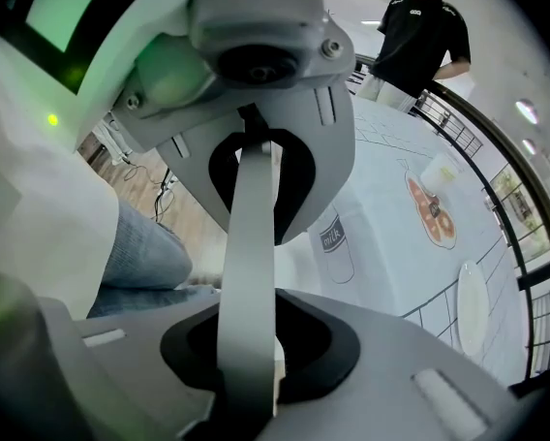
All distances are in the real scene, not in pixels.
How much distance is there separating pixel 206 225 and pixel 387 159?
99.0 centimetres

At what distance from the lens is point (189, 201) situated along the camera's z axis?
3.303 feet

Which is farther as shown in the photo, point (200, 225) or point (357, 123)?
point (200, 225)

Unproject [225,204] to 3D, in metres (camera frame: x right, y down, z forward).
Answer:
(-0.036, -0.012, 0.102)

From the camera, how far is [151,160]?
1.218 m

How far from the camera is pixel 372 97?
655 mm

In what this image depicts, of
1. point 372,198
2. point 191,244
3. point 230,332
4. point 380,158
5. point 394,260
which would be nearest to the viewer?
point 230,332

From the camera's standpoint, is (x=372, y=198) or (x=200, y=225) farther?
(x=200, y=225)

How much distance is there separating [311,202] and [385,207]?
0.149 meters

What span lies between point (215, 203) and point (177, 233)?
3.338ft

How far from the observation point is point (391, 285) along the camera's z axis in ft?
0.427

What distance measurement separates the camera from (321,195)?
0.324 ft

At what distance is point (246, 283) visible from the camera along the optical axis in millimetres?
44

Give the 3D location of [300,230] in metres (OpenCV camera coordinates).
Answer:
(0.021, 0.008, 0.118)

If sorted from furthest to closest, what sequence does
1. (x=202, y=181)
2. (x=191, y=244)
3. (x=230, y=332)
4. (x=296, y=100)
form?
(x=191, y=244) > (x=202, y=181) > (x=296, y=100) > (x=230, y=332)

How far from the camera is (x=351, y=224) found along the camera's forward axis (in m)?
0.198

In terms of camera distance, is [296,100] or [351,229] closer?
[296,100]

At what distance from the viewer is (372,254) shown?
6.26 inches

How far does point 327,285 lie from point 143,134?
33.8 cm

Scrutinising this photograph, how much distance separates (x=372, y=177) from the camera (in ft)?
0.671

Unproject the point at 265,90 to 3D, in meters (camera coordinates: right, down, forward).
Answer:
(-0.003, -0.059, 0.053)

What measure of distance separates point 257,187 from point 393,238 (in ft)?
0.600

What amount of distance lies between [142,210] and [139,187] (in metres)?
0.321
